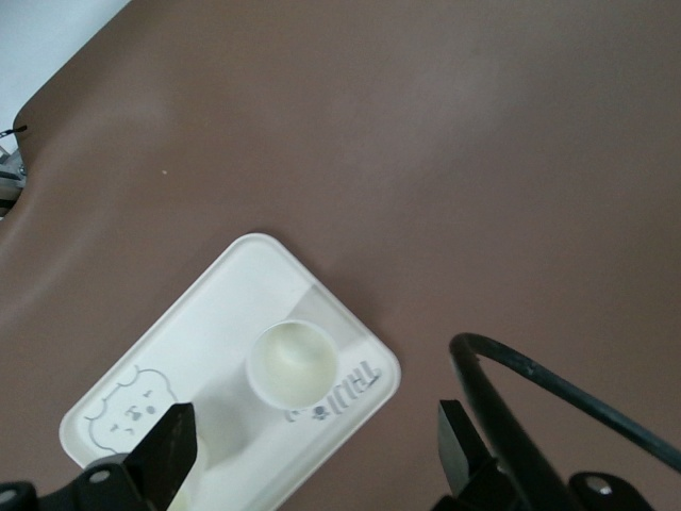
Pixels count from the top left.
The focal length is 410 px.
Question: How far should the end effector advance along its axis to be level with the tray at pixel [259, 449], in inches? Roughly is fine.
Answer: 10

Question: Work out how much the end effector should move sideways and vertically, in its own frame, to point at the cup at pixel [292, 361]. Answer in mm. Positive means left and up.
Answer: 38, -74

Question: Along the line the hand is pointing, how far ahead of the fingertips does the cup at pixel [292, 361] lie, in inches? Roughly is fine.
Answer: 10

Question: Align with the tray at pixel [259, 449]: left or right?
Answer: left

